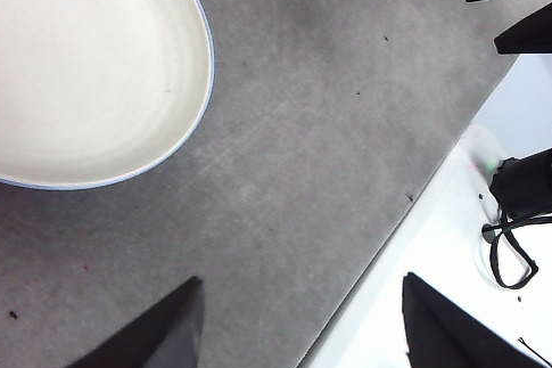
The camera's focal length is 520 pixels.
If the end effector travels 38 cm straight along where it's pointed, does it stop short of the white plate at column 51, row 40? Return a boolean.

False

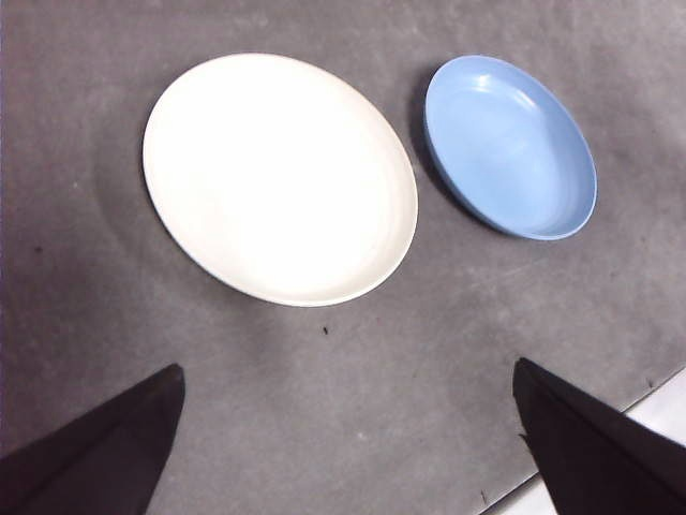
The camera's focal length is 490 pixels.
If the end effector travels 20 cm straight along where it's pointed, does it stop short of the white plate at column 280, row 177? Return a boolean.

True

